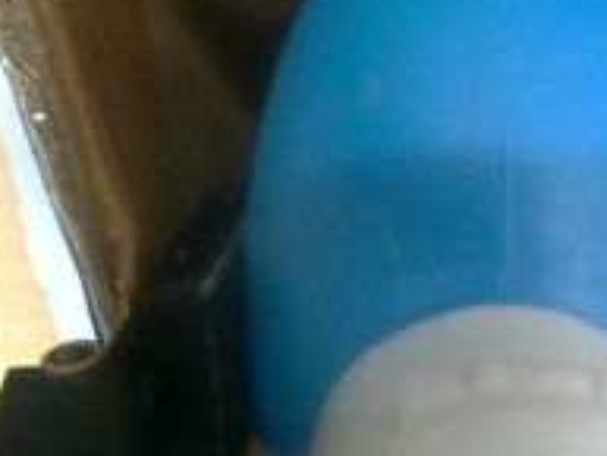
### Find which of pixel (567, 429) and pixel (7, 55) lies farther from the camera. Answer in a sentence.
Pixel (7, 55) is the more distant one.

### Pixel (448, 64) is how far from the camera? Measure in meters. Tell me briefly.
Maybe 0.069 m.

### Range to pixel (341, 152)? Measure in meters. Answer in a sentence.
I'd estimate 0.073 m.

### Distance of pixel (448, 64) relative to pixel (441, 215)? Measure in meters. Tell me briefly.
roughly 0.016 m

